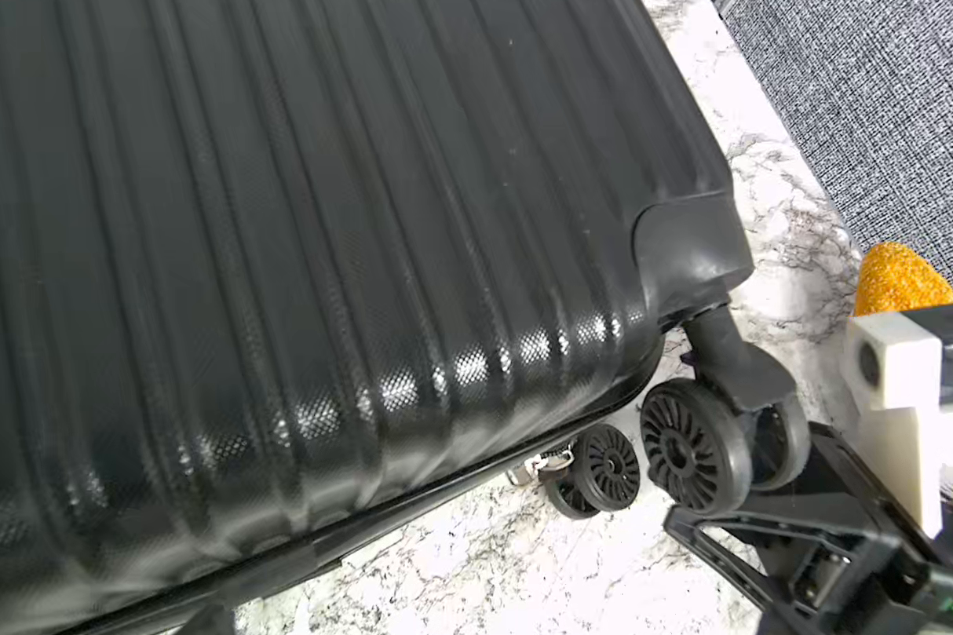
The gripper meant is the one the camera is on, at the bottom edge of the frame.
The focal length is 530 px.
What's the lateral misalignment of the caster wheel near x=695, y=444 relative to the jaws?
(A) left 8.1 centimetres (B) right 8.1 centimetres
Answer: B
